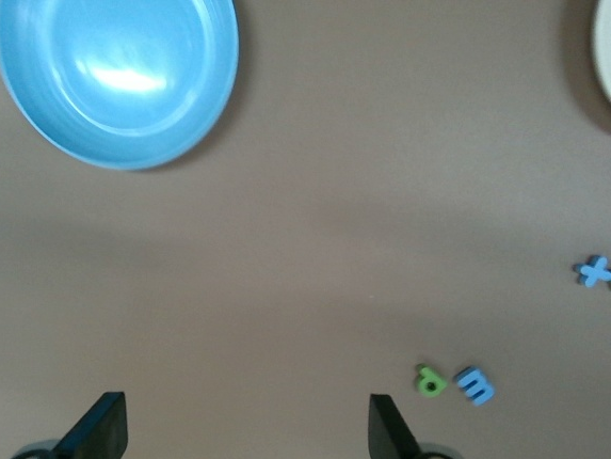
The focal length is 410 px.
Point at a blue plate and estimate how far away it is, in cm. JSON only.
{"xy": [124, 82], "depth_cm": 35.2}
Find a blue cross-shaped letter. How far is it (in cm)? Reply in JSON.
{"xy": [595, 271], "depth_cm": 38.2}
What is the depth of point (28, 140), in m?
0.374
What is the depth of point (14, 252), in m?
0.401
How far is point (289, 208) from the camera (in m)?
0.381
